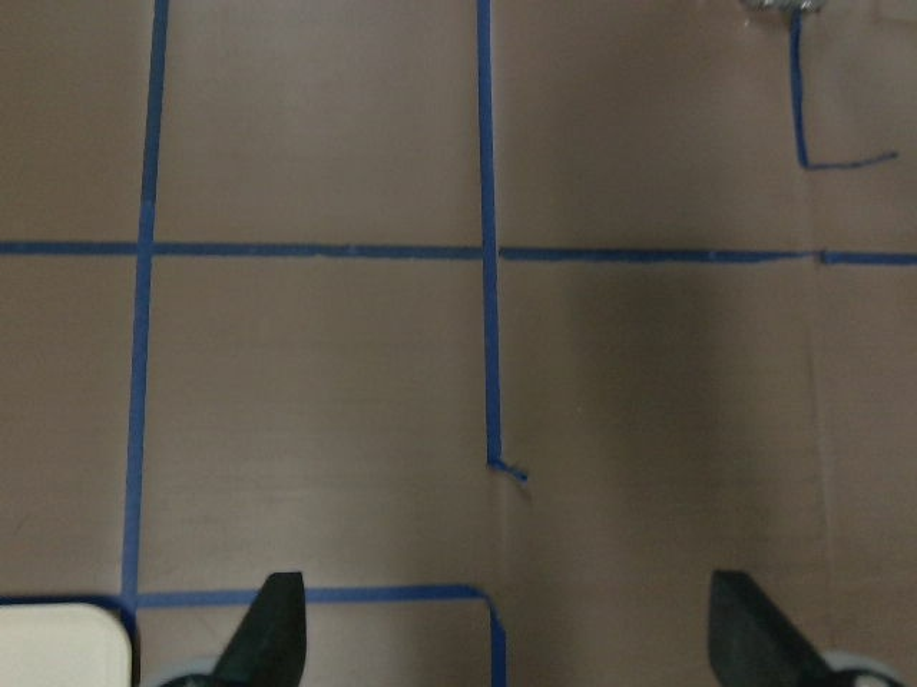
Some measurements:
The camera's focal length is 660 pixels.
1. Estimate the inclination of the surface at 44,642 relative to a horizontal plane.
2 deg
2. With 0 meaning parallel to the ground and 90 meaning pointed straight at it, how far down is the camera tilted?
87 deg
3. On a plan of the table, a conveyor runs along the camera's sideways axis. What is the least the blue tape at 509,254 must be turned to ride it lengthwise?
0 deg
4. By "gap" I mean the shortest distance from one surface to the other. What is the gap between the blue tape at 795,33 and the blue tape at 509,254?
6.0 cm
